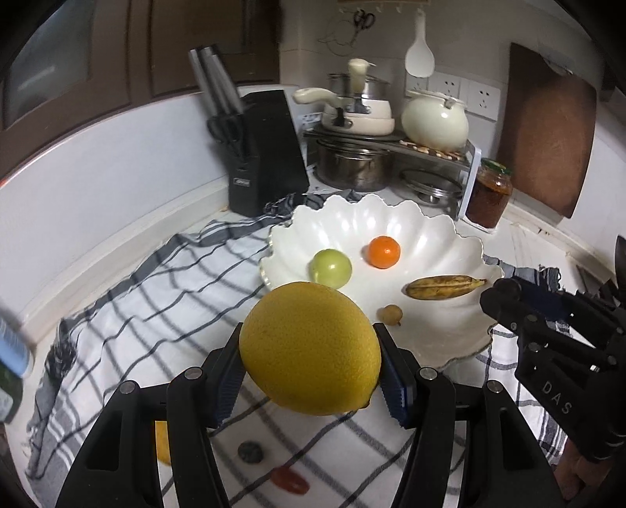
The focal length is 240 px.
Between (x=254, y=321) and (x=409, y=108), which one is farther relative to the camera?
(x=409, y=108)

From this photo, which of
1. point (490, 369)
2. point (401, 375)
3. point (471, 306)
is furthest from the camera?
point (471, 306)

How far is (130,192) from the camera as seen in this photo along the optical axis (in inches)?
12.04

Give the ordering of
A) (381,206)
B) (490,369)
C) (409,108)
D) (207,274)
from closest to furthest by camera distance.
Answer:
(490,369)
(207,274)
(381,206)
(409,108)

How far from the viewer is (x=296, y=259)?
30.1 cm

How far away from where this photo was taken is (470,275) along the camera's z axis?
268 millimetres

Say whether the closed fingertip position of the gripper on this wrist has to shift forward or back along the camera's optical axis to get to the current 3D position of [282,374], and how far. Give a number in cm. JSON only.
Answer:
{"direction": "back", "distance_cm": 5.5}

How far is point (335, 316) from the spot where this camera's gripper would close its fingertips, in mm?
51

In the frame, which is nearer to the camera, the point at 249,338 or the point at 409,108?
the point at 249,338

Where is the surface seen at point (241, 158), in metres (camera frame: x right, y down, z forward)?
(-0.119, -0.184, 0.373)

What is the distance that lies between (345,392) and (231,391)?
4.0 cm

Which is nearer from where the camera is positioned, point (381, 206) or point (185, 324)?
point (185, 324)

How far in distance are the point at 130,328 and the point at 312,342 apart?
282mm

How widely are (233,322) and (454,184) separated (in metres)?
0.576

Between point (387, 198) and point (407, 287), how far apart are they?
30.8 cm

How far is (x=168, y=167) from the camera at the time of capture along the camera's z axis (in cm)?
34.6

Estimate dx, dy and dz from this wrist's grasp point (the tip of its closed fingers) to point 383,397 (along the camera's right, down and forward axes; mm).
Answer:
(68, 89, 63)

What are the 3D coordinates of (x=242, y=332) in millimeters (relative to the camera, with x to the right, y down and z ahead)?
(-26, 26, 87)

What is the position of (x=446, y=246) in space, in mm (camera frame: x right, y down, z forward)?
(199, -28, 311)

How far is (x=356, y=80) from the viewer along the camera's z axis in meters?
0.343

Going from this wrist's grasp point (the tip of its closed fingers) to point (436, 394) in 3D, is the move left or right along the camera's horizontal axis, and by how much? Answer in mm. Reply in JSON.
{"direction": "right", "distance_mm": 38}

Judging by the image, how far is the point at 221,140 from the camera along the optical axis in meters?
0.352

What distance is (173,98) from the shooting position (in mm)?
289

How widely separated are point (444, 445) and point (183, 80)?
0.574m

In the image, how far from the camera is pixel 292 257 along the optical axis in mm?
296

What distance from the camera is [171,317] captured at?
0.260m

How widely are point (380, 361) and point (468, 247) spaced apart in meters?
0.284
